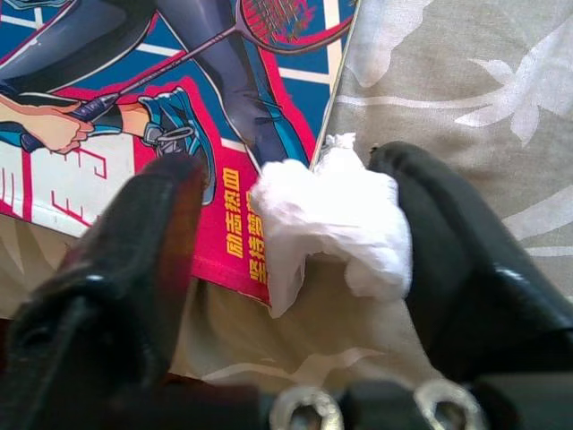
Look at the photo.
I want to know how far the white tissue at x=330, y=221 is from the point at x=389, y=323. Roughly is fine. Spell it out. seventy millimetres
The point at x=102, y=167 to the point at x=194, y=224, how far? Roughly is fine. Spell it out. fifty-six millimetres
Find the real distance, not the image one, between the point at x=242, y=332 and the point at x=191, y=93. Roughly is fine. Spell it out. eighty-nine millimetres
